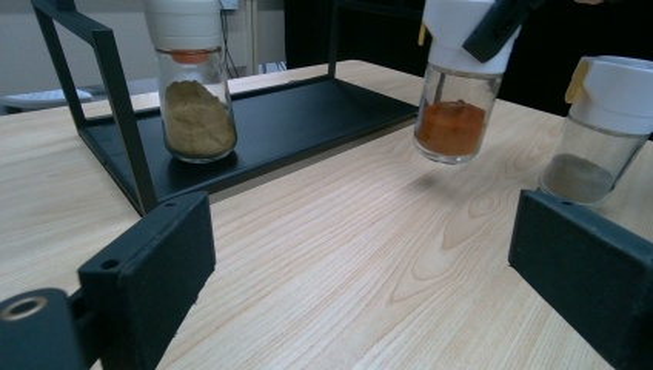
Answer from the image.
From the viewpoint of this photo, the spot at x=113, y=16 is 1415mm away.
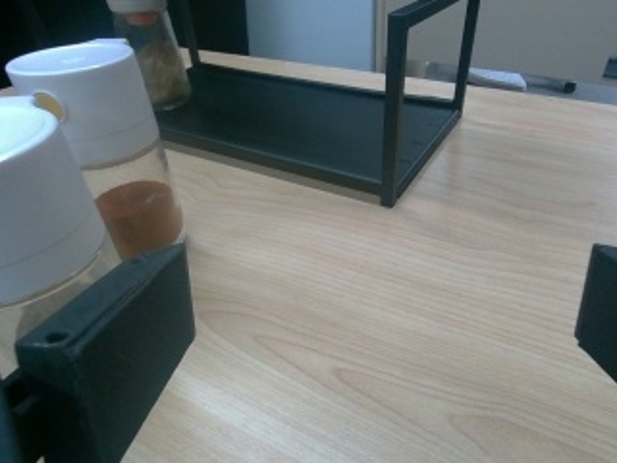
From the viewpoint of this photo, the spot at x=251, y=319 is 284mm away.
